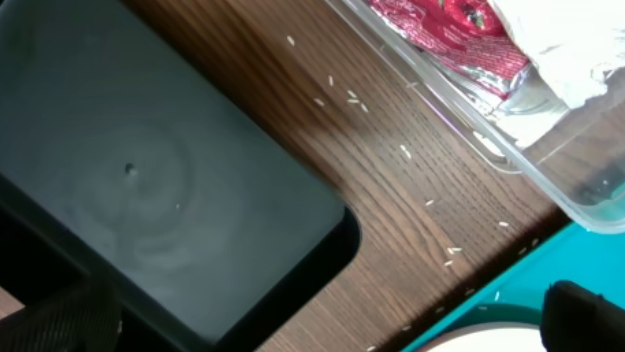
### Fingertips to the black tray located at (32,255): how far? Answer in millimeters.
Around 293 millimeters, I'd say.

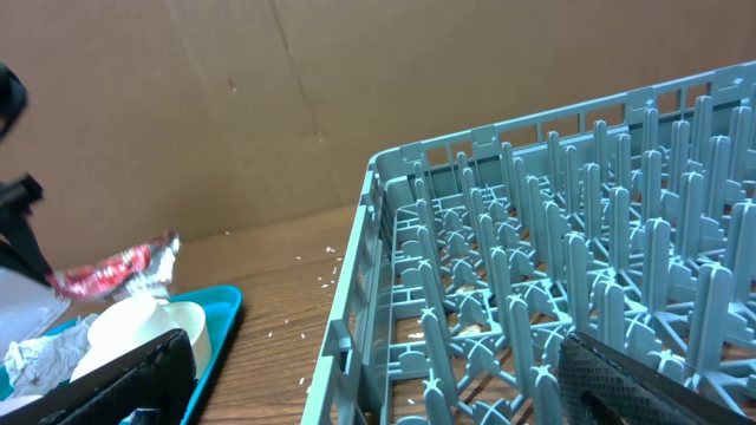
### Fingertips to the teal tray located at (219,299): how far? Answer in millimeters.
Around 433 millimeters, I'd say.

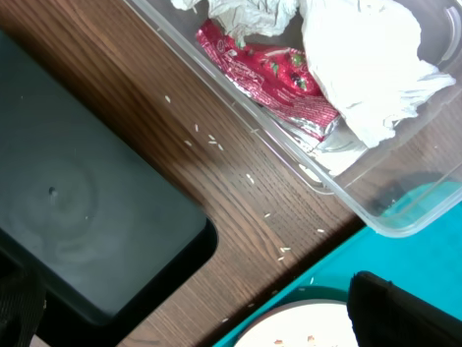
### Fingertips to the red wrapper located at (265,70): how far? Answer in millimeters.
Around 184 millimeters, I'd say.

